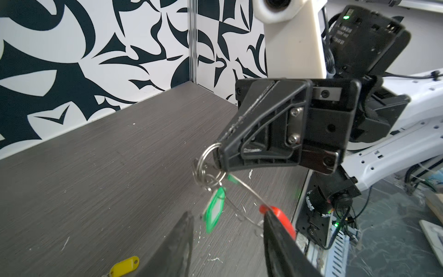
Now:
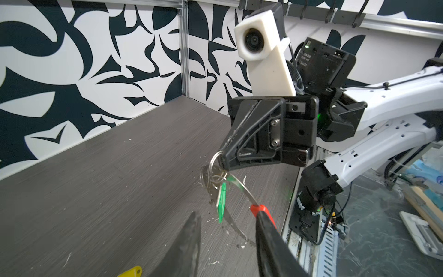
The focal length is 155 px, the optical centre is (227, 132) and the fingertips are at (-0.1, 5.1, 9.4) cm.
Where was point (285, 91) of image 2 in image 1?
[313, 71]
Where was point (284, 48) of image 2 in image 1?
[318, 7]
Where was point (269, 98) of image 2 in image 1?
[291, 79]
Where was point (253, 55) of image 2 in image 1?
[275, 15]
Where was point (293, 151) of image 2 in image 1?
[316, 152]
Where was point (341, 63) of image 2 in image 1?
[391, 42]
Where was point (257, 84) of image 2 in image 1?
[276, 60]
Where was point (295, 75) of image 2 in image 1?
[325, 55]
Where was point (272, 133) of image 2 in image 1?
[291, 126]
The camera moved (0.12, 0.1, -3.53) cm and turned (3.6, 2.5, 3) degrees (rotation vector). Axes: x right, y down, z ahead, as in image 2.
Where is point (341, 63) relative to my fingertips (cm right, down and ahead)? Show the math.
Same point in image 1: (391, 42)
Lens distortion: small
Without the rotation = (391, 42) rotated by (-3.6, -2.5, -3) degrees = (368, 50)
Disparity in x = 368 - 341 = 27 px
Pixels from centre = 368 - 227 = 141 px
Depth = (focal length * move right - pixels from centre * move ahead) / disparity = (155 * 0.12 - 141 * (-3.53)) / 27 = (18.6 - (-497.73)) / 27 = 516.33 / 27 = 19.1 cm
Right of the camera ≈ 14.0 cm
Down from the camera ≈ -7.9 cm
From the fingertips = (right, down, depth) - fingertips = (14.0, -7.9, 19.1) - (-0.1, 5.1, 9.4) = (14.1, -13.0, 9.7) cm
Would the fingertips close on that exact spot? no
